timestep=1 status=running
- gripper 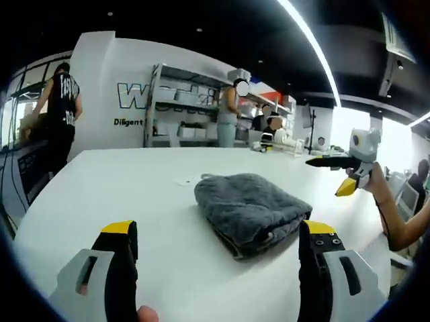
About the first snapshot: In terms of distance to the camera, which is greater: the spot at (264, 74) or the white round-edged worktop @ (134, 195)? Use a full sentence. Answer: Of the two, the spot at (264, 74) and the white round-edged worktop @ (134, 195), the farther is the spot at (264, 74).
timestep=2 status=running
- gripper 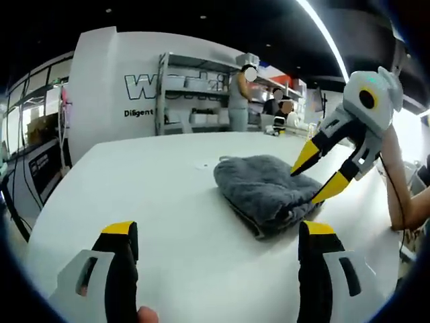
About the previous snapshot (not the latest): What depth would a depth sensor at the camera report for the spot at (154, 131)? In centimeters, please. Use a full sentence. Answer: The camera sees the spot at (154, 131) at a depth of 216 cm.
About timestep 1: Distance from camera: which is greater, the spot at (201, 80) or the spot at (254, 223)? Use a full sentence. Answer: Comparing the spot at (254, 223) and the spot at (201, 80), the more distant object is the spot at (201, 80).
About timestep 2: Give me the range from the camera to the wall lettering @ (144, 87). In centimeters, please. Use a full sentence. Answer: The estimated depth of the wall lettering @ (144, 87) from the camera is 200 cm.
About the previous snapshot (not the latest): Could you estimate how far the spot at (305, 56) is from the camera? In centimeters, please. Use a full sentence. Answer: In camera coordinates, the spot at (305, 56) has a depth of 200 cm.
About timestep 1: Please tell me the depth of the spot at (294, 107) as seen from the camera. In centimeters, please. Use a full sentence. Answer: The depth of the spot at (294, 107) is 459 cm.
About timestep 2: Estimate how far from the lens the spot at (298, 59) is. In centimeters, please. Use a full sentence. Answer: The spot at (298, 59) sits 263 cm from the camera.
